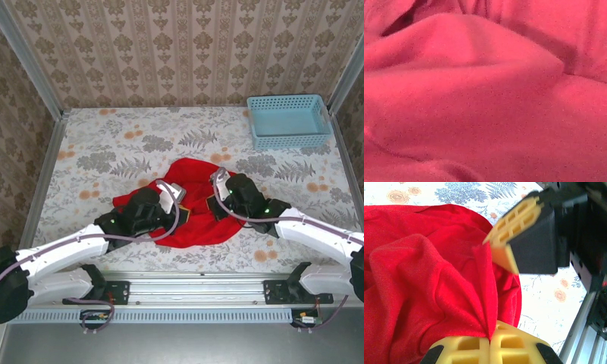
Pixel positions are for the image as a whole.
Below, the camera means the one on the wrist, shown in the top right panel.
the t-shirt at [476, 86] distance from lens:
14 centimeters
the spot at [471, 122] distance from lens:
14 centimeters
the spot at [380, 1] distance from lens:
22 centimeters
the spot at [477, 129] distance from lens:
15 centimeters
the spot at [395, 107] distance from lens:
11 centimeters
